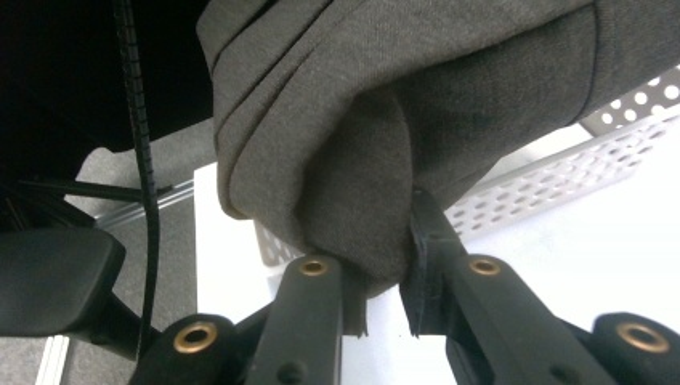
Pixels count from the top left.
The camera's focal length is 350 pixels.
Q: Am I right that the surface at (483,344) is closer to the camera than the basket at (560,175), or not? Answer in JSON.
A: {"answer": true}
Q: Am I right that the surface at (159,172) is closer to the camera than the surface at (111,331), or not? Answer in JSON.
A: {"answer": false}
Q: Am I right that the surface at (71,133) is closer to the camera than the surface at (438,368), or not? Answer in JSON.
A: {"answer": false}
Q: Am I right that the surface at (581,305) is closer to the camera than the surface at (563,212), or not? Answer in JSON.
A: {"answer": true}
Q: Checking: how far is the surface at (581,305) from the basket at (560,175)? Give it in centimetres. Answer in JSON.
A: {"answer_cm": 8.6}
